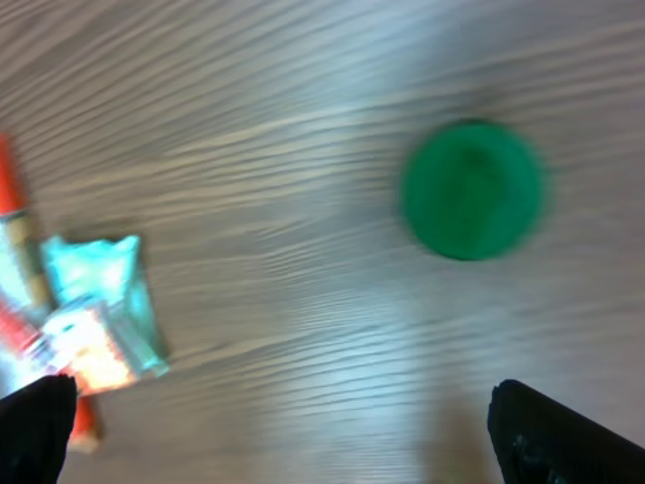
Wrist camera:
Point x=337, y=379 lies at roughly 35 centimetres from the camera.
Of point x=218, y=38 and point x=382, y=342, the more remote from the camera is point x=382, y=342.
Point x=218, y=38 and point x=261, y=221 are 13 centimetres apart.
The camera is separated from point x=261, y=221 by 32 centimetres.
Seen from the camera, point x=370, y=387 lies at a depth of 35 centimetres.
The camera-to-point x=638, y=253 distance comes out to 28 centimetres.
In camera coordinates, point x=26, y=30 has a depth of 30 centimetres.
